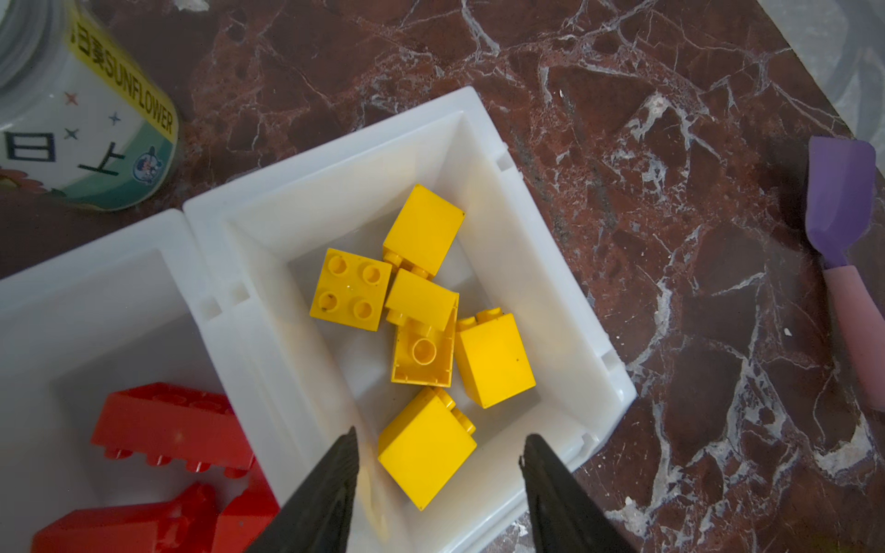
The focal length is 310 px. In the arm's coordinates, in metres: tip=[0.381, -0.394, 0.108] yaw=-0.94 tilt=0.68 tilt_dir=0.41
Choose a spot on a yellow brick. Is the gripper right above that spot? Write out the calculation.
Yellow brick: pixel (425, 227)
Where the gripper would land: (416, 411)
Gap right in the picture ≈ 0.004 m
Gap up in the picture ≈ 0.087 m
Picture right, in the arm's axes = (cos(yaw), sin(yaw)) = (cos(-0.94), sin(-0.94)) = (0.590, -0.808)
Picture up, in the arm's axes = (-sin(yaw), cos(yaw)) = (0.808, 0.590)
Move = gap right * picture right + gap up * picture up = 0.004 * (0.590, -0.808) + 0.087 * (0.808, 0.590) = (0.073, 0.048) m
New position = tip + move = (0.381, -0.394) + (0.073, 0.048) = (0.454, -0.346) m
Distance to move = sqrt(0.073^2 + 0.048^2) = 0.087 m
Lined up (within 0.02 m)? 0.087 >= 0.02, so no
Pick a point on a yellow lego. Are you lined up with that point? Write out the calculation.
Yellow lego: pixel (355, 277)
Where the gripper would land: (416, 411)
Gap right in the picture ≈ -0.031 m
Gap up in the picture ≈ 0.060 m
Picture right, in the arm's axes = (cos(yaw), sin(yaw)) = (cos(-0.94), sin(-0.94)) = (0.590, -0.808)
Picture up, in the arm's axes = (-sin(yaw), cos(yaw)) = (0.808, 0.590)
Move = gap right * picture right + gap up * picture up = -0.031 * (0.590, -0.808) + 0.060 * (0.808, 0.590) = (0.030, 0.060) m
New position = tip + move = (0.381, -0.394) + (0.030, 0.060) = (0.411, -0.334) m
Distance to move = sqrt(0.030^2 + 0.060^2) = 0.067 m
Lined up (within 0.02 m)? 0.067 >= 0.02, so no
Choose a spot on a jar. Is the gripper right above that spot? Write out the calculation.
Jar: pixel (87, 118)
Where the gripper would land: (416, 411)
Gap right in the picture ≈ -0.140 m
Gap up in the picture ≈ 0.118 m
Picture right, in the arm's axes = (cos(yaw), sin(yaw)) = (cos(-0.94), sin(-0.94)) = (0.590, -0.808)
Picture up, in the arm's axes = (-sin(yaw), cos(yaw)) = (0.808, 0.590)
Move = gap right * picture right + gap up * picture up = -0.140 * (0.590, -0.808) + 0.118 * (0.808, 0.590) = (0.013, 0.183) m
New position = tip + move = (0.381, -0.394) + (0.013, 0.183) = (0.394, -0.211) m
Distance to move = sqrt(0.013^2 + 0.183^2) = 0.183 m
Lined up (within 0.02 m)? 0.183 >= 0.02, so no
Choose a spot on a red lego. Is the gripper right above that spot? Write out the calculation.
Red lego: pixel (164, 421)
Where the gripper would land: (416, 411)
Gap right in the picture ≈ -0.109 m
Gap up in the picture ≈ 0.002 m
Picture right, in the arm's axes = (cos(yaw), sin(yaw)) = (cos(-0.94), sin(-0.94)) = (0.590, -0.808)
Picture up, in the arm's axes = (-sin(yaw), cos(yaw)) = (0.808, 0.590)
Move = gap right * picture right + gap up * picture up = -0.109 * (0.590, -0.808) + 0.002 * (0.808, 0.590) = (-0.063, 0.089) m
New position = tip + move = (0.381, -0.394) + (-0.063, 0.089) = (0.318, -0.305) m
Distance to move = sqrt((-0.063)^2 + 0.089^2) = 0.109 m
Lined up (within 0.02 m)? 0.109 >= 0.02, so no
